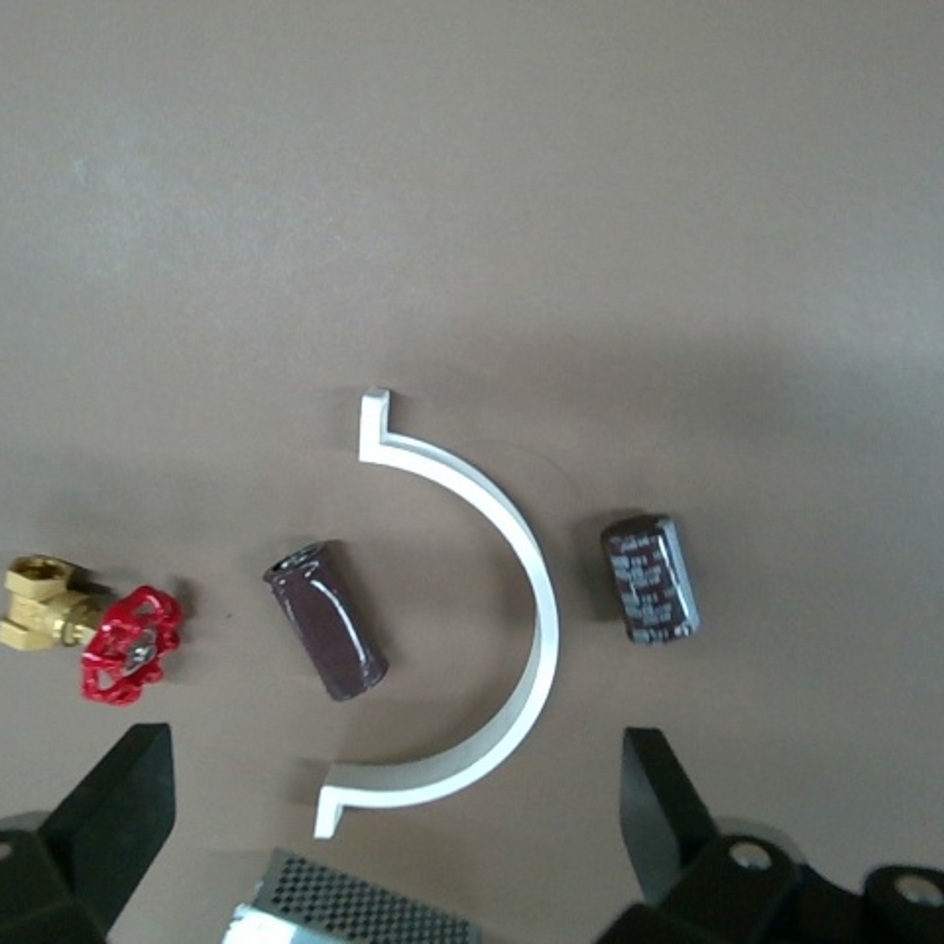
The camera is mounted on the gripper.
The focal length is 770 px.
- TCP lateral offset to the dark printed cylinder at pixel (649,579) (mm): right by 90
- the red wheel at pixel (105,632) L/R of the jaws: left
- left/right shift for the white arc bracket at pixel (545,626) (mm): right by 51
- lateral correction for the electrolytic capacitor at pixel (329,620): left
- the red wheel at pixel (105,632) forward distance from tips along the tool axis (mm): 132
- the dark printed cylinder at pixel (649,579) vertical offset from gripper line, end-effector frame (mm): up by 12
